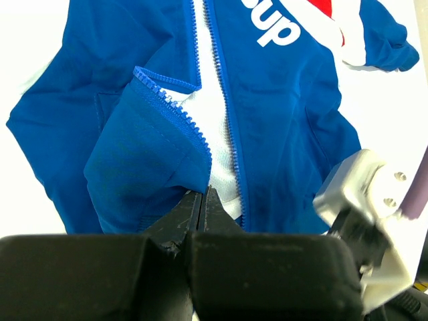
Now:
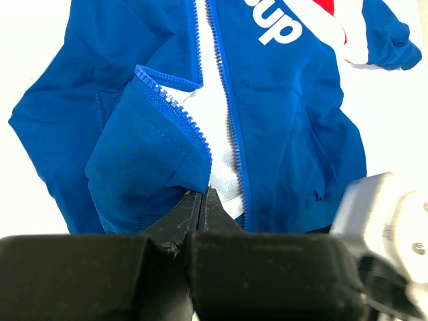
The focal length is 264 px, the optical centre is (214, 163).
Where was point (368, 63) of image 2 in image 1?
[366, 64]
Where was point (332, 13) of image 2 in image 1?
[329, 15]
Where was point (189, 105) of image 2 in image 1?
[188, 106]
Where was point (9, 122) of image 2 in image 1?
[6, 124]
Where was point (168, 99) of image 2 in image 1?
[167, 100]
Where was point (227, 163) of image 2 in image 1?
[225, 165]
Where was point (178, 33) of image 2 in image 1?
[176, 35]
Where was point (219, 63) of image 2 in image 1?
[217, 65]
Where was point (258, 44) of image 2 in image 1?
[256, 46]
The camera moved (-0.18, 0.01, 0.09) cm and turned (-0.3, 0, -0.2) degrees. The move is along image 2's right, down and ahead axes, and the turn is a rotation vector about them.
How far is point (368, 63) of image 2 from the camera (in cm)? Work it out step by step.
Match in image 1: (366, 64)
Lens distortion: small
Corrected for the turn = (366, 64) rotated by (0.3, 0, 0.2) degrees = (367, 63)
Disparity in x = 367 − 368 = -1 px, too small to triangulate
Depth by eye ≈ 43.0 cm
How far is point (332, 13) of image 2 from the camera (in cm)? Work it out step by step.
Match in image 1: (329, 15)
Lens distortion: small
Corrected for the turn = (329, 15) rotated by (0.3, 0, 0.2) degrees = (330, 14)
Disparity in x = 330 − 332 = -2 px, too small to triangulate
Depth by eye ≈ 36.6 cm
